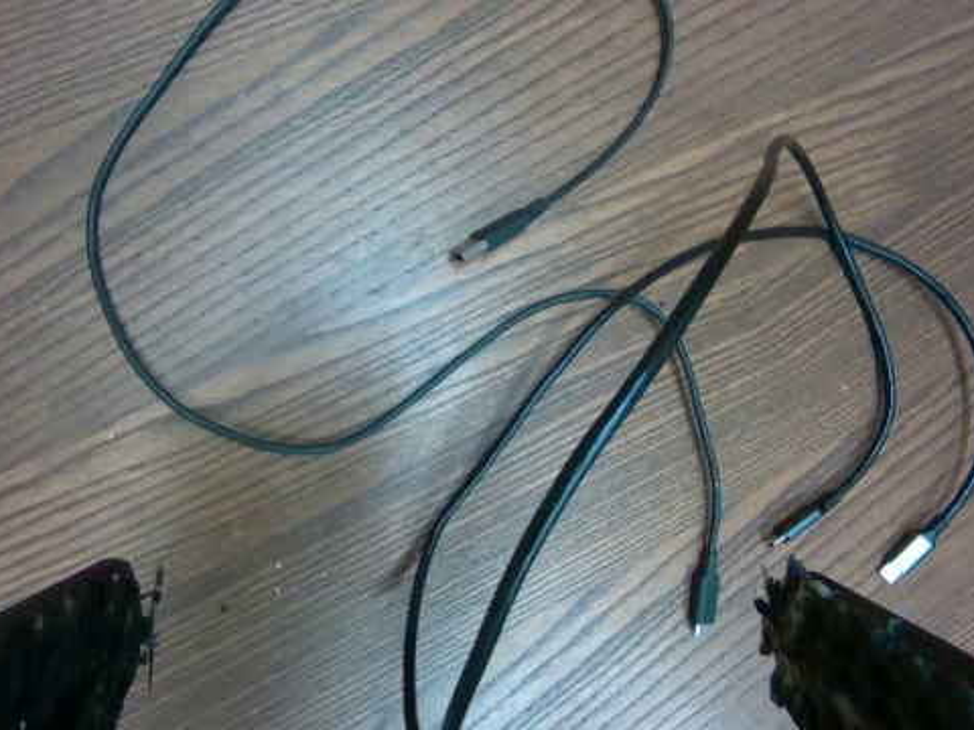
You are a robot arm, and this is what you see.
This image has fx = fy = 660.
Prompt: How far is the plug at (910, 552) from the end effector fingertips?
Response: The plug at (910, 552) is 330mm away.

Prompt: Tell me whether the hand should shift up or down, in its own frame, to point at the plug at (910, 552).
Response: Shift down.

